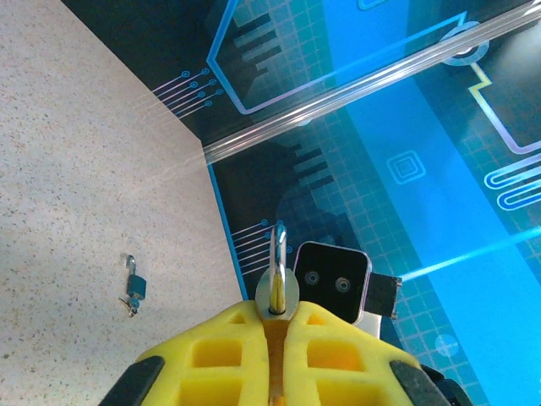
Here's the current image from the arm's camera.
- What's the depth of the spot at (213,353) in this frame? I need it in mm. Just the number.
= 72
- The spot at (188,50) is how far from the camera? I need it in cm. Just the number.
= 66.0
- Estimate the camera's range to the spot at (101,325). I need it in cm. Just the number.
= 33.6
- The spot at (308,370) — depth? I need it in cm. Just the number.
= 6.0
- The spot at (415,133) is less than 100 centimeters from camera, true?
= Yes.
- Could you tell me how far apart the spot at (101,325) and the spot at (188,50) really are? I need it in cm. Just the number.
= 54.1
